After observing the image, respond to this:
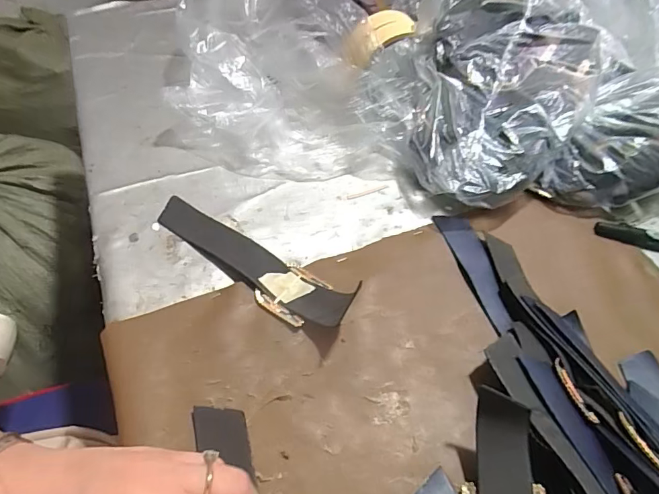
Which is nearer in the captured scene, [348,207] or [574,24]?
[348,207]

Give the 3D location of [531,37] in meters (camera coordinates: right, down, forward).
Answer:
(0.216, -0.224, 0.469)

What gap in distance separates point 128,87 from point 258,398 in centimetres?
40.6

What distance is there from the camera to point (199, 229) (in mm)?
383

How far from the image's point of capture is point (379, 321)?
341 millimetres

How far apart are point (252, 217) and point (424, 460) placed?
0.795 ft

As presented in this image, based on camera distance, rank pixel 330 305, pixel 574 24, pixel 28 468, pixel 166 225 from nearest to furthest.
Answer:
pixel 28 468 → pixel 330 305 → pixel 166 225 → pixel 574 24

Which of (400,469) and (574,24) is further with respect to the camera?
(574,24)

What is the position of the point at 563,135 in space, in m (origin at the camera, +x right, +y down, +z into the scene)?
(0.216, -0.103, 0.406)

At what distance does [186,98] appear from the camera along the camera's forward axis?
0.427 metres

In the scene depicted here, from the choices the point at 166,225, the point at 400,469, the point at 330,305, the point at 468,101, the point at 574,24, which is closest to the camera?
the point at 400,469

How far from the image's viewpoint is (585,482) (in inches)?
9.58

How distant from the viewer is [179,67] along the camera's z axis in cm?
56.1

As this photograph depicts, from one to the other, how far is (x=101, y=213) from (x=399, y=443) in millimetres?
310

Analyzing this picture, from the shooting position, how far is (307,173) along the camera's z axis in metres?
0.437

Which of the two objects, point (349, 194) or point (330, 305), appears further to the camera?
point (349, 194)

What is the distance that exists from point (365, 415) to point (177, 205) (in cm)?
24.6

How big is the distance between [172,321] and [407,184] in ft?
0.837

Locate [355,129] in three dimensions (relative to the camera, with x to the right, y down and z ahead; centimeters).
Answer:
(2.6, -11.8, 44.1)

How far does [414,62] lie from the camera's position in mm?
443

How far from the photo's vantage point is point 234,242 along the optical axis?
371 mm

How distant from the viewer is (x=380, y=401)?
11.99 inches

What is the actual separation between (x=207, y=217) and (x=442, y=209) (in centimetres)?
22.0
